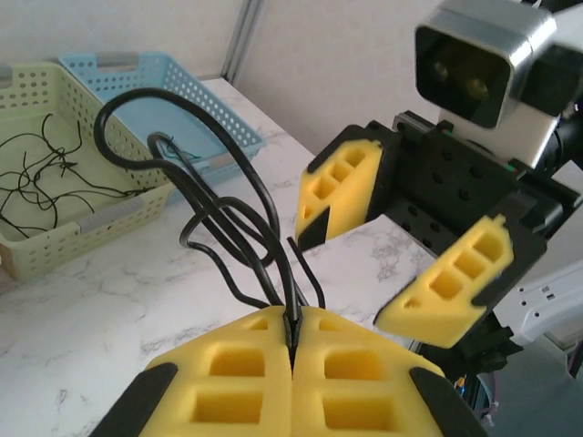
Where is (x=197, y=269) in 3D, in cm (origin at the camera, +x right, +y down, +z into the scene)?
(-13.0, 7.2, 49.7)

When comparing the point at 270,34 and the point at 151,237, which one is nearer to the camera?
the point at 151,237

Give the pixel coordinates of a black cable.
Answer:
(291, 305)

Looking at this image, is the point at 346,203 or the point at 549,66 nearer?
the point at 549,66

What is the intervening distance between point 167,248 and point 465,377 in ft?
1.585

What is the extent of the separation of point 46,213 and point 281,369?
496 millimetres

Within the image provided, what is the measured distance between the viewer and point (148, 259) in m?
0.476

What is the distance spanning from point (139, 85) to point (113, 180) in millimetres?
256

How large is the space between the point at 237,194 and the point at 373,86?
38.8cm

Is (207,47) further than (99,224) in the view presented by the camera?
Yes

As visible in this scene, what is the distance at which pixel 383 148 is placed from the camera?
17.8cm

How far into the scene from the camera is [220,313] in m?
0.467

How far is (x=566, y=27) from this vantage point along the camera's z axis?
0.118m

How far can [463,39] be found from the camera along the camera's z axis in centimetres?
12.7

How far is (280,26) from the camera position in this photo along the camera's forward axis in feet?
2.731

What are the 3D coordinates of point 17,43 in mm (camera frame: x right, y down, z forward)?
(-407, -261, 526)

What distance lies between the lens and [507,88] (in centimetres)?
12.8

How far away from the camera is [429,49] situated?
14.2 centimetres
